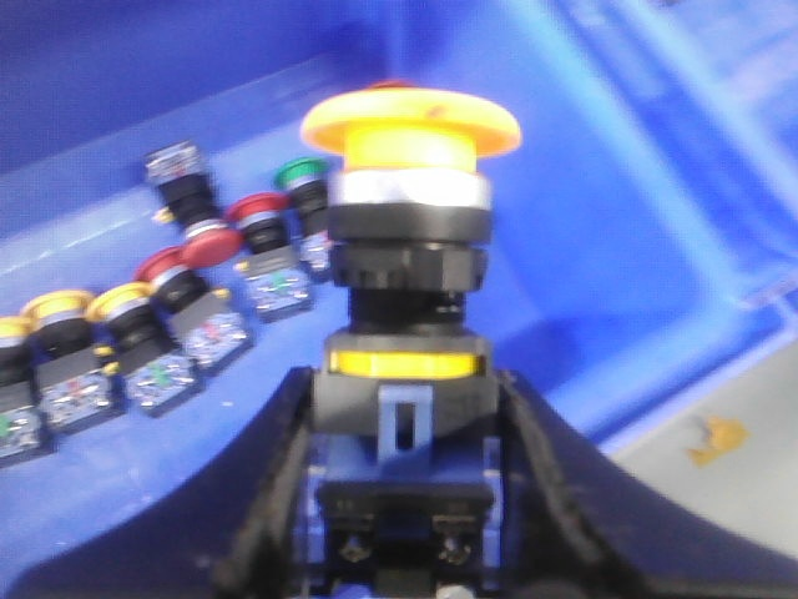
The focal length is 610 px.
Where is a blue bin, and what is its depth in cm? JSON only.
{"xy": [644, 250], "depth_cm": 28.2}
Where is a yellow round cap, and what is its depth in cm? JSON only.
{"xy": [383, 127], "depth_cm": 8.7}
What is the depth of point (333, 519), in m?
0.084
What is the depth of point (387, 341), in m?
0.086
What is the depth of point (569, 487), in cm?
6.6
